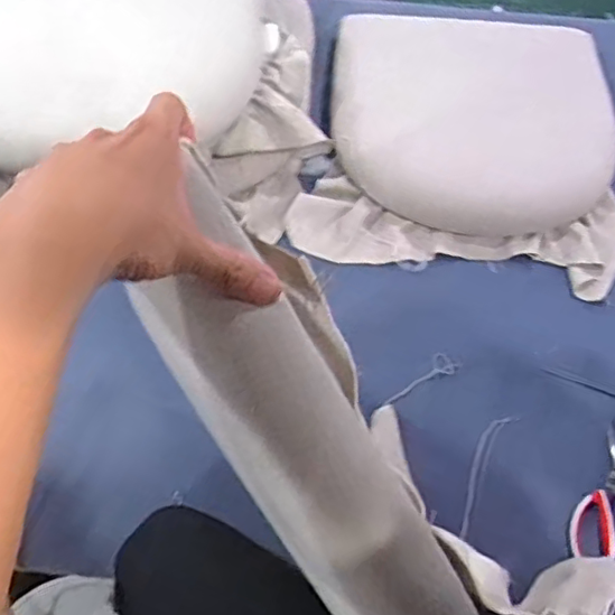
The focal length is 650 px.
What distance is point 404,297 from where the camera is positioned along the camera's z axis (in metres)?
0.887

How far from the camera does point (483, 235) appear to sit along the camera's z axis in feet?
3.040

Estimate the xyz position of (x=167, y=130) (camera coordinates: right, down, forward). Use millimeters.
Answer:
(-69, -88, 323)

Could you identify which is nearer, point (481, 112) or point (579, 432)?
point (579, 432)

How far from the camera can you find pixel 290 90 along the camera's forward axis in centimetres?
93.6

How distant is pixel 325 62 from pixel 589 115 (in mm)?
449

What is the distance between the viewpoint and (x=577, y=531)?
0.744 m

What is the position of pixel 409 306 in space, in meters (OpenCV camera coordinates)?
(0.138, -0.002, 0.880)

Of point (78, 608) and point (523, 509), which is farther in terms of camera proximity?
point (78, 608)

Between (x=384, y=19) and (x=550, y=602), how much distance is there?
0.947 meters

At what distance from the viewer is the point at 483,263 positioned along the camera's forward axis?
916 mm

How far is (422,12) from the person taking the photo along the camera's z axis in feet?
3.706

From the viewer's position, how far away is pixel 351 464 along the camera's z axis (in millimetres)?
351

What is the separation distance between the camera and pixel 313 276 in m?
0.376

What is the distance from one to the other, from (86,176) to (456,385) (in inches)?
26.36

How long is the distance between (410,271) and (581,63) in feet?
1.650

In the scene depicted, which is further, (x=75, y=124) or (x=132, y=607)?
(x=75, y=124)

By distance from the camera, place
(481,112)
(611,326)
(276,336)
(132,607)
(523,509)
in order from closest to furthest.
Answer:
(276,336), (132,607), (523,509), (611,326), (481,112)

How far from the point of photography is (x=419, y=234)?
0.937m

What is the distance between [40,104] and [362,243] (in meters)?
0.477

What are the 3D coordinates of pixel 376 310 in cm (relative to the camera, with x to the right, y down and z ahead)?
(9.3, 0.4, 87.2)

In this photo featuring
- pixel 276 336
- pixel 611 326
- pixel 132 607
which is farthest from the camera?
pixel 611 326

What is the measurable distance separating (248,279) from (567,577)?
332 millimetres
